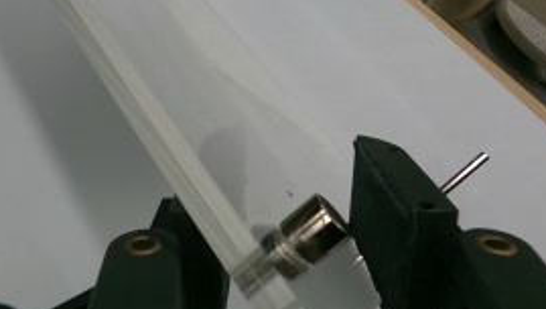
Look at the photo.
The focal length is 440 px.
Ranking the spot at x=427, y=202 and the spot at x=526, y=25 by depth, the farther comes out as the spot at x=526, y=25.
Taking the spot at x=366, y=214 as the reference, the spot at x=475, y=102 is farther away by 29.3 cm.
Looking at the spot at x=43, y=251 and the spot at x=421, y=273, the one further back is the spot at x=43, y=251.
The spot at x=307, y=31 has a depth from the camera of 37.3 cm.
